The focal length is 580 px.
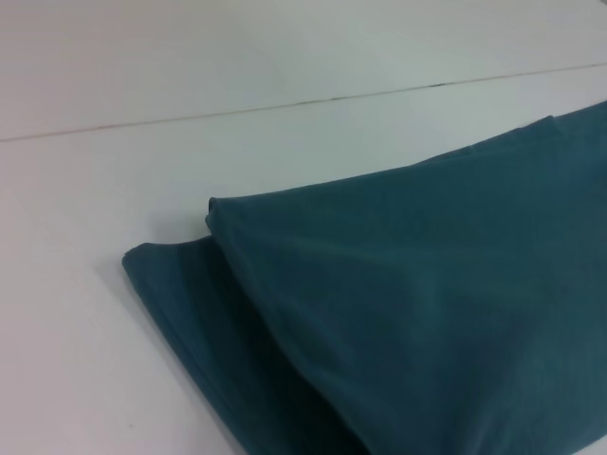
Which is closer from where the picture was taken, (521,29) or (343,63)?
(343,63)

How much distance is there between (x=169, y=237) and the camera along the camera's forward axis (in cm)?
29.3

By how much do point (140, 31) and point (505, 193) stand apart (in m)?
0.29

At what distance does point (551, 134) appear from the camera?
0.48m

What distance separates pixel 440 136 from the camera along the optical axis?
436 millimetres

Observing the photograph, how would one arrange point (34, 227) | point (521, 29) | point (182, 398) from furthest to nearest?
point (521, 29), point (34, 227), point (182, 398)

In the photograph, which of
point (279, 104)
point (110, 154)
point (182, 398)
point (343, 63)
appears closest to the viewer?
point (182, 398)

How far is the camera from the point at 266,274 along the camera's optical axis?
270 mm

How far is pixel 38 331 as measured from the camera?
24.0cm

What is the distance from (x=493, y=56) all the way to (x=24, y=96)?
43.2 centimetres

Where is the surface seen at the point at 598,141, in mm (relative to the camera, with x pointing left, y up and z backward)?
(-250, 75, -485)

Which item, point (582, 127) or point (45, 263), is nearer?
point (45, 263)

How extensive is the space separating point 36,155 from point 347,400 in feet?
0.68

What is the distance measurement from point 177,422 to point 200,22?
34.4 centimetres

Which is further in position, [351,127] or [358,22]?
[358,22]

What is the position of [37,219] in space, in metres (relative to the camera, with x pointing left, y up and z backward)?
(0.126, 0.006, -0.282)

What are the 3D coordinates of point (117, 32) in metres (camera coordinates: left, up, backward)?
(0.131, 0.145, -0.424)

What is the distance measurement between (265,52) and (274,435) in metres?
0.32

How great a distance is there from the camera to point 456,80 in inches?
20.23

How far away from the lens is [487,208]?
37.7cm

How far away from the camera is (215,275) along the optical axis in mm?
276

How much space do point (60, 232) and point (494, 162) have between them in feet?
0.98

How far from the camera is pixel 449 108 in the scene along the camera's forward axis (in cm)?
47.1
